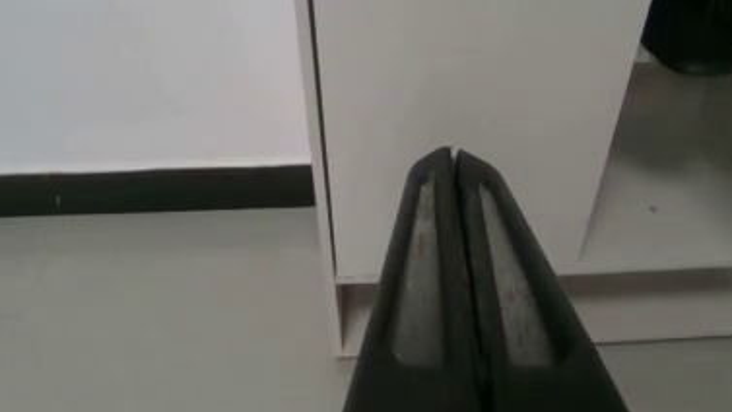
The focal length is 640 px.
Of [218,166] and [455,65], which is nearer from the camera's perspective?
[455,65]

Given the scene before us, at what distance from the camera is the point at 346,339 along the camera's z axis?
2.594ft

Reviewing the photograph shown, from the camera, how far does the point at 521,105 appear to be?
0.559 metres

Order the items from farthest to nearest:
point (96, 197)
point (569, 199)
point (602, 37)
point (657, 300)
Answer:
point (96, 197)
point (657, 300)
point (569, 199)
point (602, 37)

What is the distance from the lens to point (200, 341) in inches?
33.57

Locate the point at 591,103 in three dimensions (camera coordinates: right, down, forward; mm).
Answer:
(203, -92, 561)

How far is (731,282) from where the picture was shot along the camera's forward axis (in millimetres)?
850

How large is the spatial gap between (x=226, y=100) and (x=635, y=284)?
2.036 ft

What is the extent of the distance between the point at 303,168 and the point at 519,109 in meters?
0.466

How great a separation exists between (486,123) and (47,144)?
26.80 inches

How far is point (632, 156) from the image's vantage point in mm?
852

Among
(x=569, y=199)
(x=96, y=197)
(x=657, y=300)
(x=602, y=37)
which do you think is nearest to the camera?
(x=602, y=37)

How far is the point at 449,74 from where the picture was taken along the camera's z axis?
532 mm

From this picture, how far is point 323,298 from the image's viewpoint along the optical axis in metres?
0.893

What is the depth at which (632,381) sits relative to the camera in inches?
31.03

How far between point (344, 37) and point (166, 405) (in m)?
0.527

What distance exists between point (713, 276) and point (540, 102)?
1.576ft

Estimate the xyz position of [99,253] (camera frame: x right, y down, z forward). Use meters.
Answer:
(-0.391, 0.070, 0.961)

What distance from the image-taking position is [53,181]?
97.5 centimetres

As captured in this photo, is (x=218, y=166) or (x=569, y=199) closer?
(x=569, y=199)

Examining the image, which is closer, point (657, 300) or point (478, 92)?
point (478, 92)

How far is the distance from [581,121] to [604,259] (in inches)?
8.92

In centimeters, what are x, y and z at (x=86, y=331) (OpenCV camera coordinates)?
(-37.3, 16.7, 87.2)
